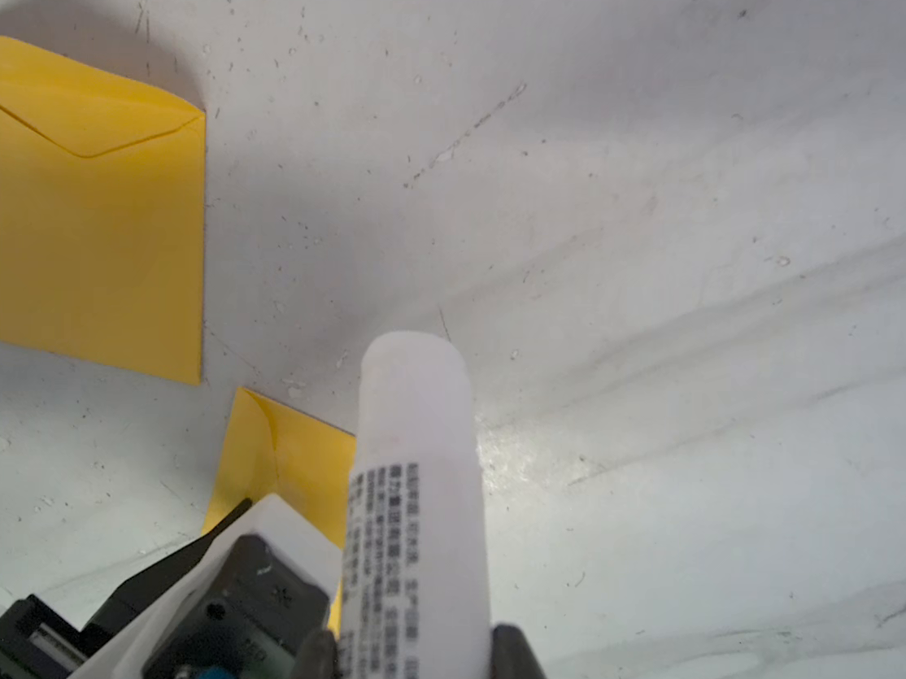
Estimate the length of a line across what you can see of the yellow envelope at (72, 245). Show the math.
True size ≈ 12.1 cm
Edges: (71, 355), (75, 62)
Apparent size = √((75 - 71)² + (355 - 62)²) = 293 px
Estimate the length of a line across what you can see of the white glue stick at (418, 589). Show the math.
True size ≈ 2.2 cm
Edges: (343, 589), (487, 589)
Apparent size = 487 - 343 = 144 px
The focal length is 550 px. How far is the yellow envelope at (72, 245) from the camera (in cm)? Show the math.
Distance = focal length · true size / apparent size = 550 · 12.1 / 293 = 22.7 cm
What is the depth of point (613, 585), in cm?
24.0
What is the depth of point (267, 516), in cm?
15.1
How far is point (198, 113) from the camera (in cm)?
21.7
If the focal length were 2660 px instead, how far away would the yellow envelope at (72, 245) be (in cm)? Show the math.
Distance = focal length · true size / apparent size = 2660 · 12.1 / 293 = 109.8 cm
